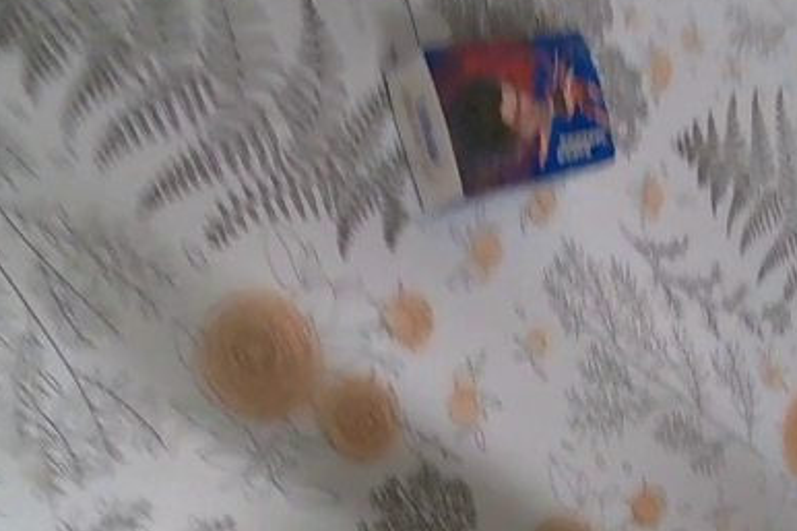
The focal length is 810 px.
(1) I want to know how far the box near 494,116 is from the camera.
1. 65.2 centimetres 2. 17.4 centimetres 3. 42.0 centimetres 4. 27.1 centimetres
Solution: 4
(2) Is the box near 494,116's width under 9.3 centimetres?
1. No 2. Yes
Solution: 2
